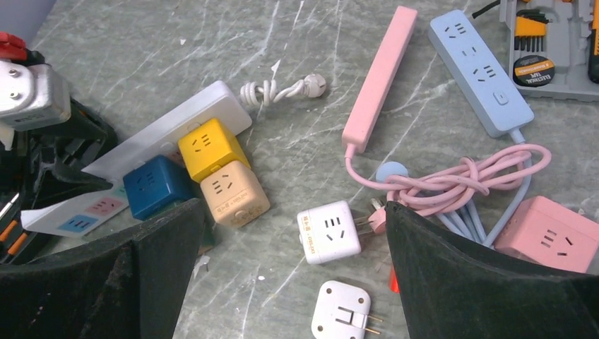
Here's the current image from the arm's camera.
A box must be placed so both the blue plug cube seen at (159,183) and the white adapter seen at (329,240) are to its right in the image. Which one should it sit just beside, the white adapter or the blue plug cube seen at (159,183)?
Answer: the blue plug cube
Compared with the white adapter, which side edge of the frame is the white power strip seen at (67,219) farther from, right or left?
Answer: right
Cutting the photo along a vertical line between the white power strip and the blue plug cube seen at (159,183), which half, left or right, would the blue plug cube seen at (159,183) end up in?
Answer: right
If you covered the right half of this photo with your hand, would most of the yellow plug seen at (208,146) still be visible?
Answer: yes
